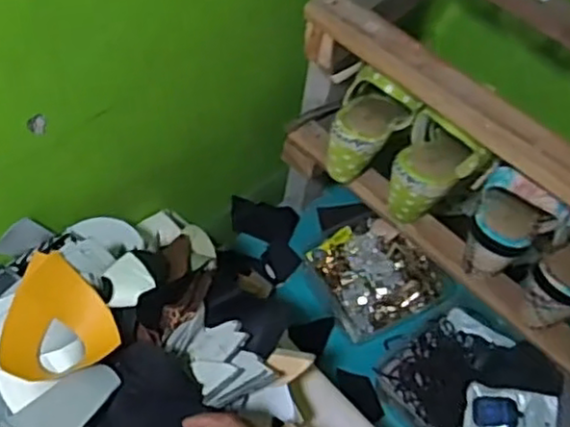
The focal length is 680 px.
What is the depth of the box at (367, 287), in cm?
97.5
